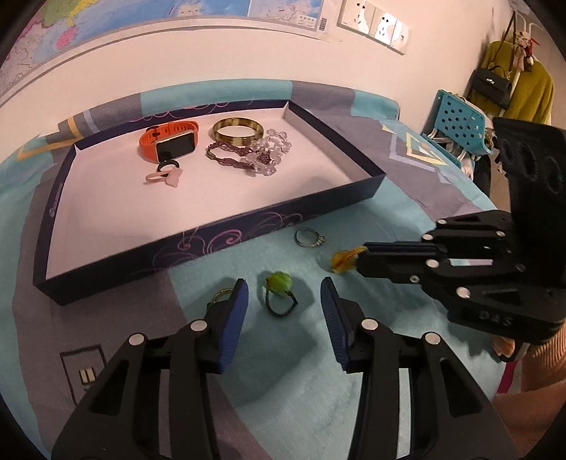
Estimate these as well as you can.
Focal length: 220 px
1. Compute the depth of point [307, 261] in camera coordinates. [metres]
0.15 m
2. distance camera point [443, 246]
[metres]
0.12 m
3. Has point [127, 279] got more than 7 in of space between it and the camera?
no
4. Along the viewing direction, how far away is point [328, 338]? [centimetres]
12 cm
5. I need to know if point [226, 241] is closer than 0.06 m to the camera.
no
